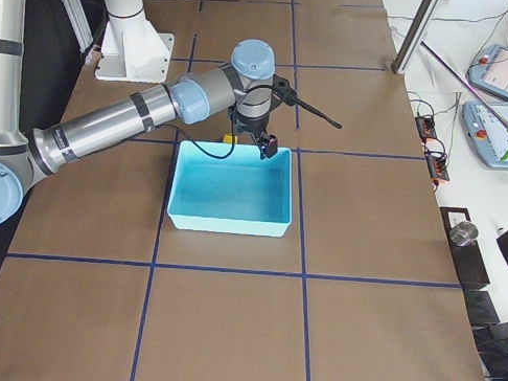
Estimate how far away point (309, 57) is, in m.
1.494
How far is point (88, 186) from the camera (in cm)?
116.1
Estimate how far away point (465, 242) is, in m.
1.087
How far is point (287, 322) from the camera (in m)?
0.940
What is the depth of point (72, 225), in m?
1.088
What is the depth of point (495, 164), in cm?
130.7
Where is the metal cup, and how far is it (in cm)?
(463, 233), 108.3 cm
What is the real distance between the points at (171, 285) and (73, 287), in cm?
25.2
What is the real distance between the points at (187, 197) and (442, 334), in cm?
73.4
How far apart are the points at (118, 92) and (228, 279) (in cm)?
77.7
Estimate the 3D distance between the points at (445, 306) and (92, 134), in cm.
93.3
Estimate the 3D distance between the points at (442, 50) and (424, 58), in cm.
10.0
